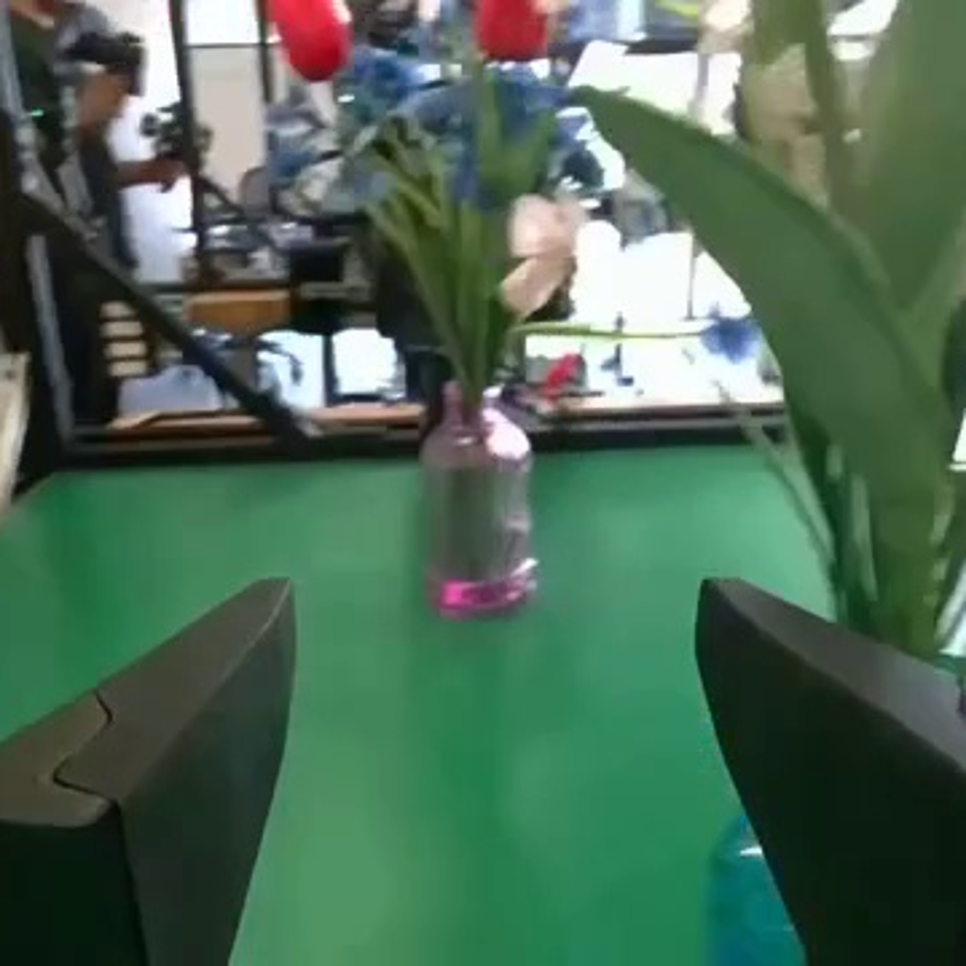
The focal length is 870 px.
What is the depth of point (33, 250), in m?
0.709
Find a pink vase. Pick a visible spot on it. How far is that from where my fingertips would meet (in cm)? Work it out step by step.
Where the fingertips would meet: at (520, 622), depth ≈ 10.9 cm
Pink vase: at (478, 444), depth ≈ 47.5 cm
Ahead = object depth - fingertip depth = 47.5 - 10.9 = 36.6 cm
Right of the fingertips ≈ 1.3 cm
Down from the fingertips ≈ -3.5 cm
Total distance = √(ahead² + right² + down²) = √(36.6² + 1.3² + (-3.5)²) = 36.8 cm
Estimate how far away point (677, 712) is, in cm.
39.6
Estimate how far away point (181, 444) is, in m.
0.779
